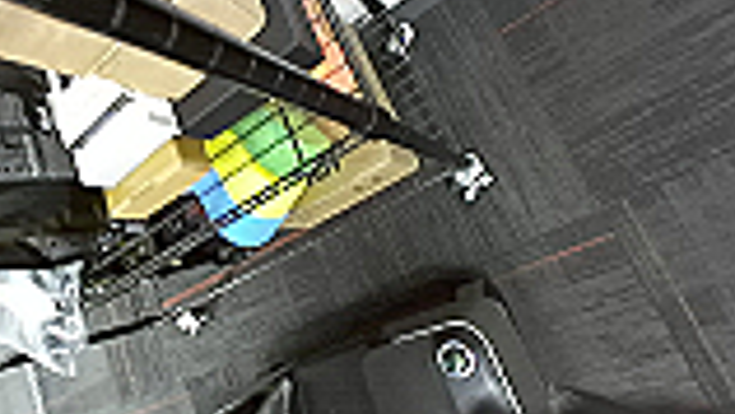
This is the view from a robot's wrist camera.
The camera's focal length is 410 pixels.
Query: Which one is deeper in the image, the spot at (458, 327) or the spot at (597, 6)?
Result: The spot at (597, 6)
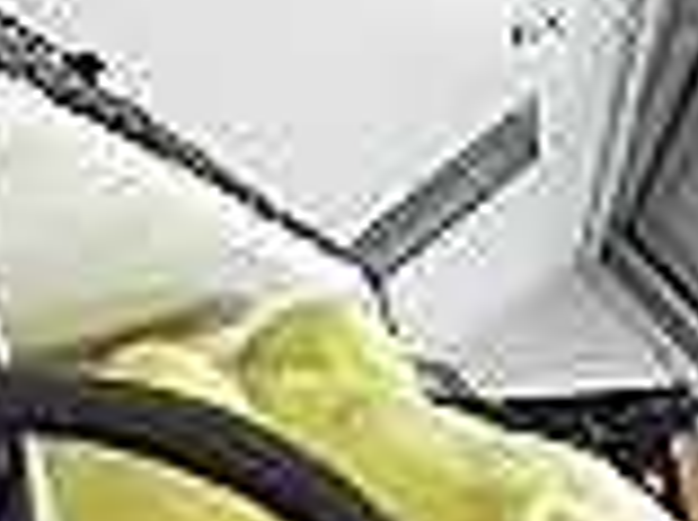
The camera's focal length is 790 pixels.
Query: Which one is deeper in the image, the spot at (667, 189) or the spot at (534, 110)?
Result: The spot at (667, 189)
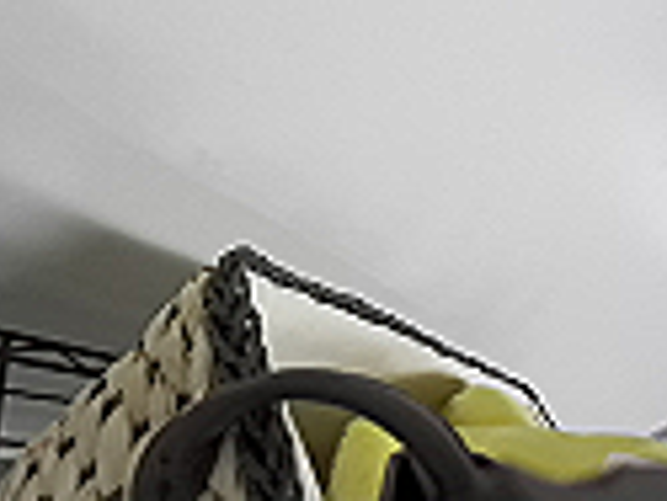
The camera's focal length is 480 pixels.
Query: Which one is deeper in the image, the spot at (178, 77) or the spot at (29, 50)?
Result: The spot at (178, 77)
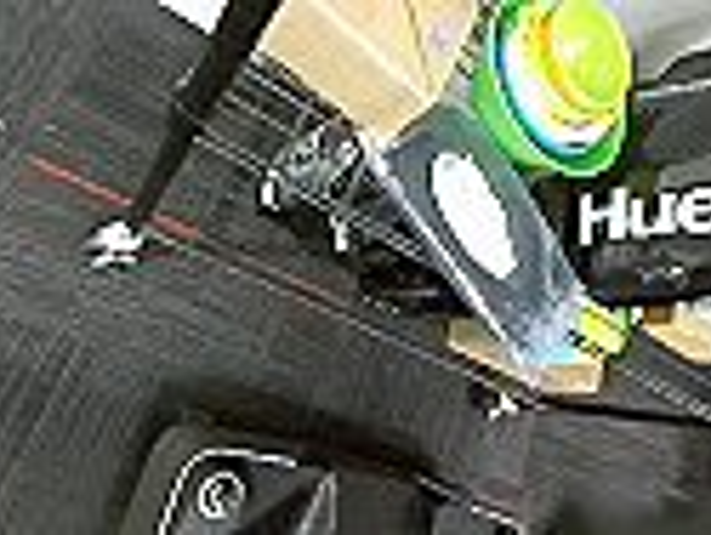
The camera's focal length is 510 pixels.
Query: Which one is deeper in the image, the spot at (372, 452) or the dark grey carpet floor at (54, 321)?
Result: The spot at (372, 452)
